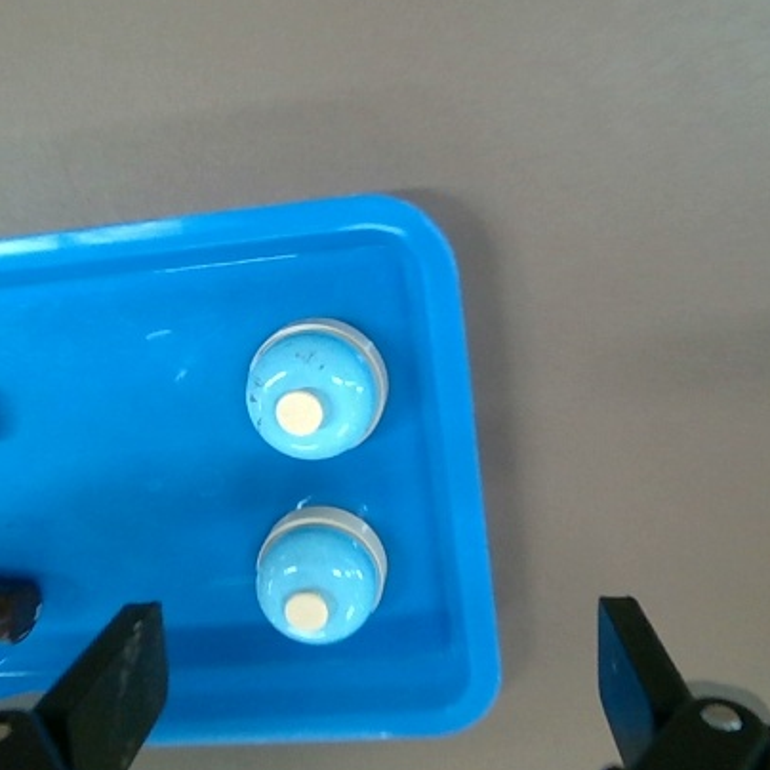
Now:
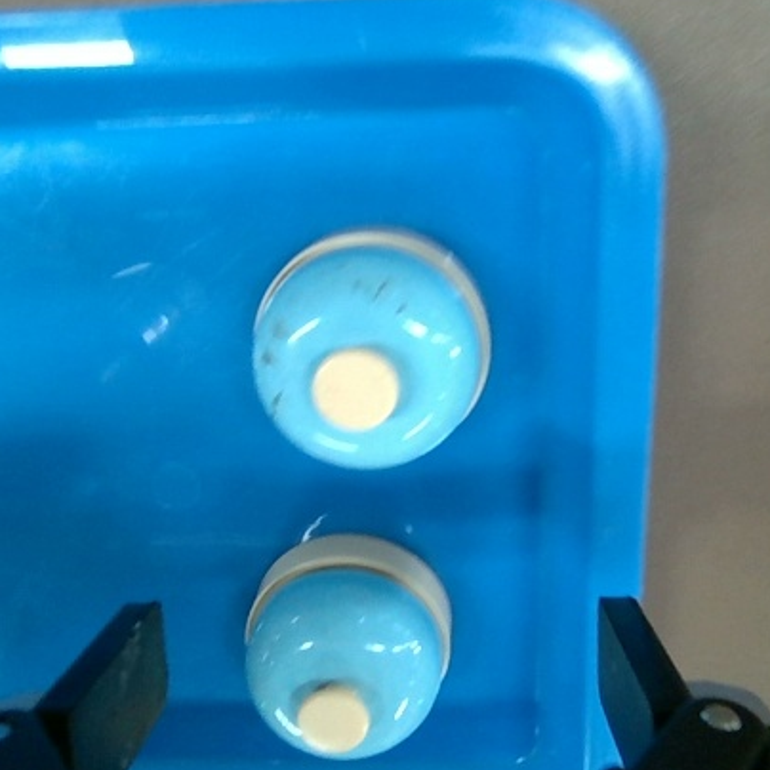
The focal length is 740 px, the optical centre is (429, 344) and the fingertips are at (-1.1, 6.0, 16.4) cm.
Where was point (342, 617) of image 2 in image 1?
[311, 552]
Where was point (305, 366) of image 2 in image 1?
[272, 402]
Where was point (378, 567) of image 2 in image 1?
[333, 523]
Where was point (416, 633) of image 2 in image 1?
[358, 563]
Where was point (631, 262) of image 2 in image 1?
[447, 332]
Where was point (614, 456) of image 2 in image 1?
[457, 444]
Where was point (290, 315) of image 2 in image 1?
[263, 374]
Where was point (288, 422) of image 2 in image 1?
[267, 434]
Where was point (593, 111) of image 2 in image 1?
[415, 255]
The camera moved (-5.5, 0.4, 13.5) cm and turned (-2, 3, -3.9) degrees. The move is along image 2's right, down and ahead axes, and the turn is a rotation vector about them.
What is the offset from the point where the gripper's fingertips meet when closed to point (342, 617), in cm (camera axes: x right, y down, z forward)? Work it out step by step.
Match in image 1: (311, 552)
Lens distortion: small
Without the rotation = (311, 552) rotated by (2, -3, 3.9) degrees = (259, 517)
Disparity in y = 517 - 617 = -100 px
Pixels from centre = 517 - 344 = 173 px
Depth = (focal length × move down - pixels from centre × move ahead) / disparity = (740 × 0.4 - 173 × 13.5) / (-100) = (296 - 2335.5) / (-100) = -2039.5 / (-100) = 20.4 cm
Right of the camera = (x - centre x) × depth / focal length = (342 - 429) × 20.4 / 740 = -2.4 cm
Down from the camera = (y - centre y) × depth / focal length = (617 - 344) × 20.4 / 740 = 7.5 cm
Offset = (right, down, depth) - fingertips = (-2.4, 7.5, 20.4) - (-1.1, 6.0, 16.4) = (-1.3, 1.5, 4.0) cm
Between the fingers? no
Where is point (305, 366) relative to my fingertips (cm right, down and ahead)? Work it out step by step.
Match in image 1: (272, 402)
Lens distortion: small
Without the rotation = (272, 402) rotated by (2, -3, 3.9) degrees = (229, 364)
Disparity in x = 229 - 305 = -76 px
Pixels from centre = 229 - 429 = -200 px
Depth = (focal length × move right - pixels from centre × move ahead) / disparity = (740 × (-5.5) - (-200) × 13.5) / (-76) = (-4070 - (-2700)) / (-76) = -1370 / (-76) = 18.0 cm
Right of the camera = (x - centre x) × depth / focal length = (305 - 429) × 18.0 / 740 = -3.0 cm
Down from the camera = (y - centre y) × depth / focal length = (366 - 344) × 18.0 / 740 = 0.5 cm
Offset = (right, down, depth) - fingertips = (-3.0, 0.5, 18.0) - (-1.1, 6.0, 16.4) = (-1.9, -5.5, 1.6) cm
Between the fingers? no
